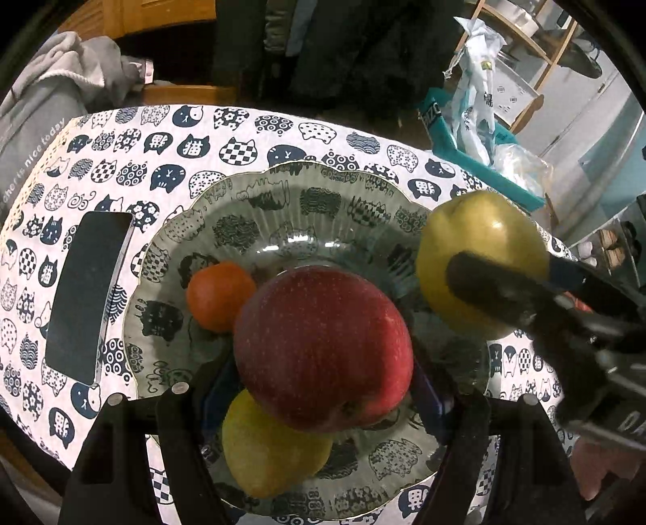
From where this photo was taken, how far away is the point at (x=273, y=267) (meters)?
Looks like 0.198m.
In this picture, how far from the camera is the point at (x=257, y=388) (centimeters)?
The point at (x=257, y=388) sits about 7.4cm away.
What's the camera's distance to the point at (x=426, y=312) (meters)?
That's 0.189m.
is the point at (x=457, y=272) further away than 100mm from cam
no
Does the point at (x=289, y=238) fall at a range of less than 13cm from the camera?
no
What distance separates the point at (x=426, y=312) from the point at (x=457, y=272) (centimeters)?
Roughly 11.4cm.
